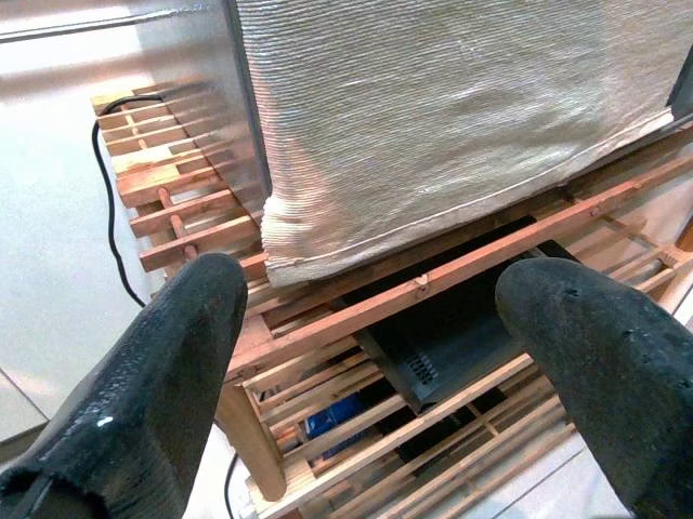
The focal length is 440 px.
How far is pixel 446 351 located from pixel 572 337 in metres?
0.34

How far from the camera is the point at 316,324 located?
0.792ft

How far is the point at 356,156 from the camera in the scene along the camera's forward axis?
0.21m

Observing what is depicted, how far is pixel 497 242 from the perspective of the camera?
0.29 m

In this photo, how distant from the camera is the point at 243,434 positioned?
0.28 metres

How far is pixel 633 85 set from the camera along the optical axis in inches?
11.38

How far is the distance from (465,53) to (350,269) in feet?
0.41

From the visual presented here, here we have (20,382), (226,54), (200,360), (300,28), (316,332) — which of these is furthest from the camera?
(20,382)

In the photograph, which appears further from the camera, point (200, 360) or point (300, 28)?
point (300, 28)

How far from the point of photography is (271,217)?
224mm

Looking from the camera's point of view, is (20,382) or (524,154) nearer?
(524,154)

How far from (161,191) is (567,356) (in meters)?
0.35

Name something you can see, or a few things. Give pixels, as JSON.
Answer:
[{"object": "black cable", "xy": [109, 217]}]

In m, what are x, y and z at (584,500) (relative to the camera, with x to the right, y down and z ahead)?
(0.413, 0.425, 0.746)

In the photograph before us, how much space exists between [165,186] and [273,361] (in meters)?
0.22

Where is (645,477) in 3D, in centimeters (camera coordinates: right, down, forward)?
(4.5, 3.3, 6.4)

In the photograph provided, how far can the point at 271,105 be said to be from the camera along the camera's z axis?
0.19 m

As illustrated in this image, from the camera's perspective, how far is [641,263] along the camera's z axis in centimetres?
56.5
